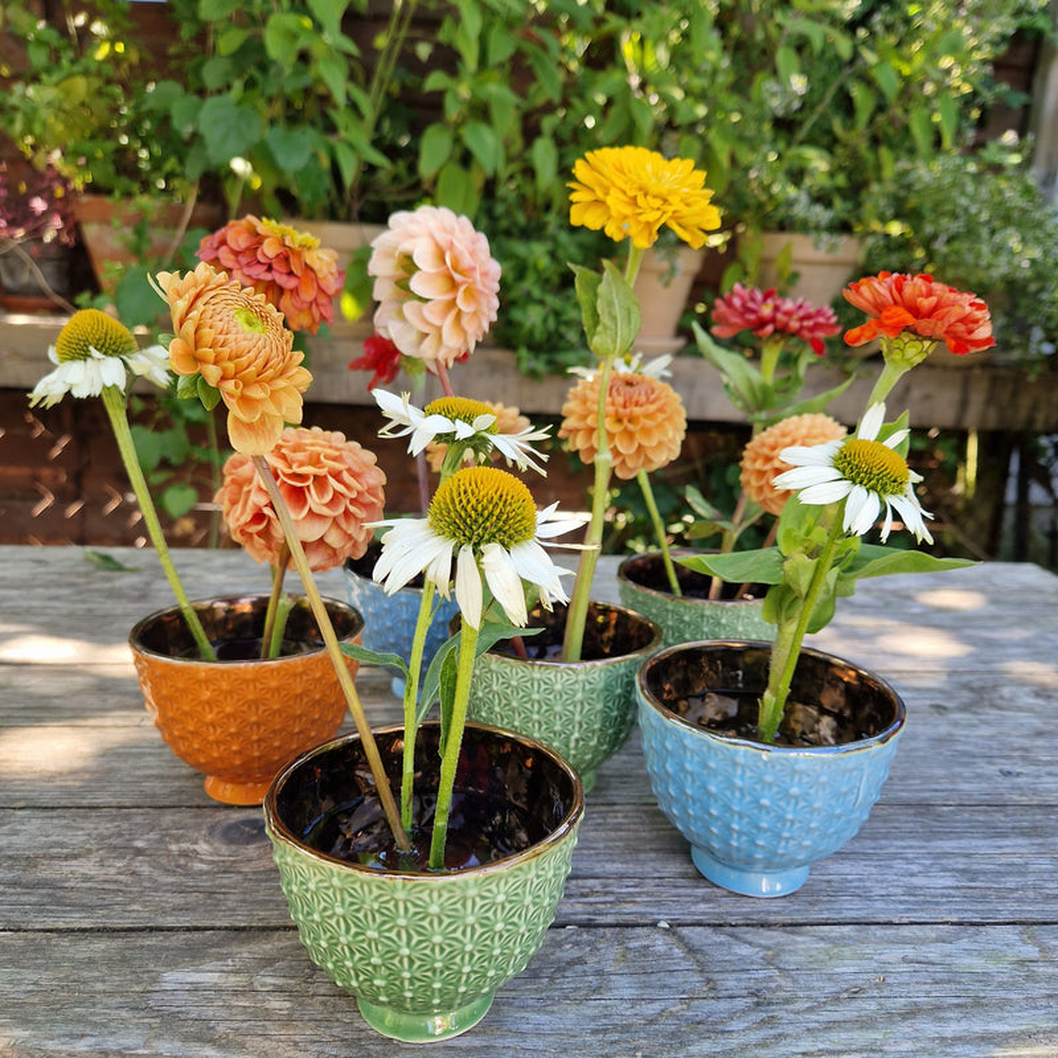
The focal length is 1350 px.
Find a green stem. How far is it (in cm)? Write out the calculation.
Position in the image: (335, 651)
Edge pixels: (261, 455), (406, 847)
Size in pixels = sqrt((406 - 261)**2 + (847 - 455)**2) = 418 px
Actual size ~ 17.6 cm
Depth = focal length * actual size / size in pixels = 1350 * 17.6 / 418 = 56.8 cm
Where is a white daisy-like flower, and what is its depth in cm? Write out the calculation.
Position in the image: (480, 544)
Edge pixels: (382, 546), (586, 520)
Size in pixels = sqrt((586 - 382)**2 + (546 - 520)**2) = 206 px
Actual size ~ 7.7 cm
Depth = focal length * actual size / size in pixels = 1350 * 7.7 / 206 = 50.5 cm
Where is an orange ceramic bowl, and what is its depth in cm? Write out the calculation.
Position in the image: (242, 691)
Edge pixels: (144, 696), (353, 672)
Size in pixels = sqrt((353 - 144)**2 + (696 - 672)**2) = 210 px
Actual size ~ 10.7 cm
Depth = focal length * actual size / size in pixels = 1350 * 10.7 / 210 = 68.8 cm
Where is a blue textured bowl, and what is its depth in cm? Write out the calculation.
Position in the image: (755, 779)
Edge pixels: (636, 700), (869, 811)
Size in pixels = sqrt((869 - 636)**2 + (811 - 700)**2) = 258 px
Actual size ~ 12.0 cm
Depth = focal length * actual size / size in pixels = 1350 * 12.0 / 258 = 62.8 cm
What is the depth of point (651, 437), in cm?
72.8
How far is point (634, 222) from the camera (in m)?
0.641
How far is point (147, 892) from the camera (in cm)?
64.5
